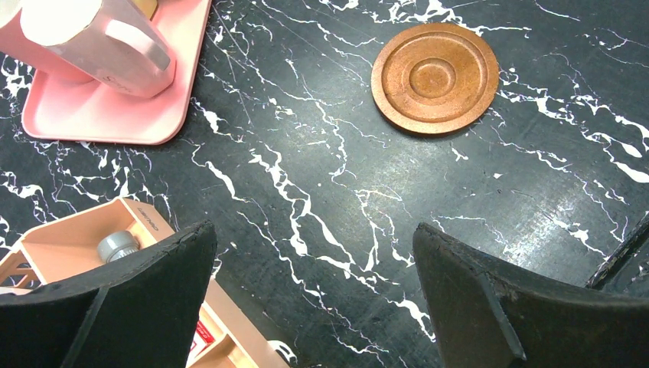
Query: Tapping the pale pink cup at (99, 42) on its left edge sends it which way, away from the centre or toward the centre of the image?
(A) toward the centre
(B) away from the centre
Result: A
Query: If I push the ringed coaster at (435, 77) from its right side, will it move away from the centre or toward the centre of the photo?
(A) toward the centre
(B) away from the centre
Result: A
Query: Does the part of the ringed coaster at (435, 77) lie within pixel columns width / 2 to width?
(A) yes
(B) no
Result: A
